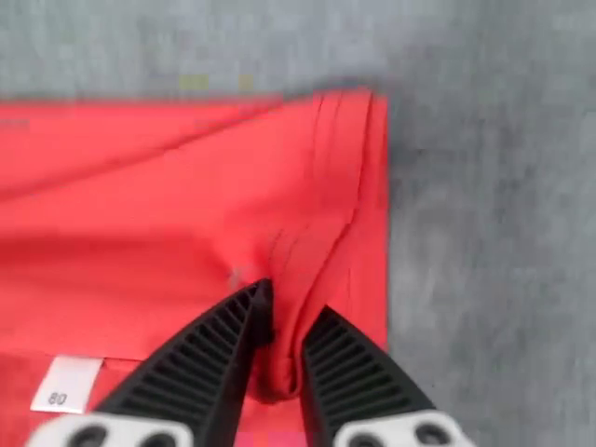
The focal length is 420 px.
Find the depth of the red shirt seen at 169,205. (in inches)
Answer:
6.8 in
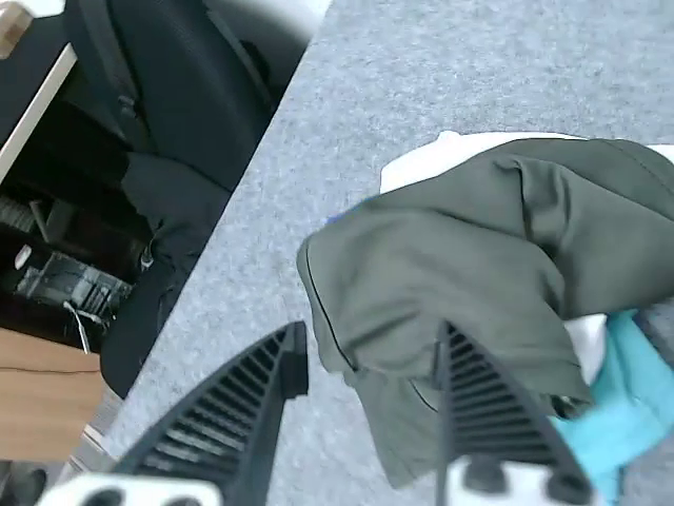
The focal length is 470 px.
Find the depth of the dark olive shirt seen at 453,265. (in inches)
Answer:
10.5 in
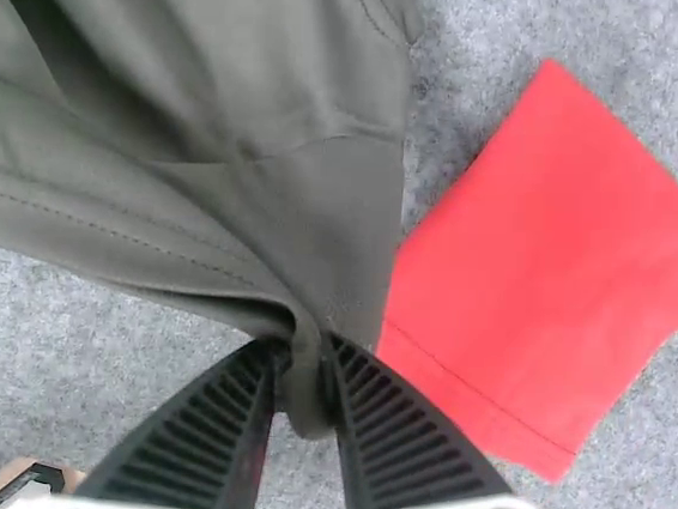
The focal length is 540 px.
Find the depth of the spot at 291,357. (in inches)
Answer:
4.9 in
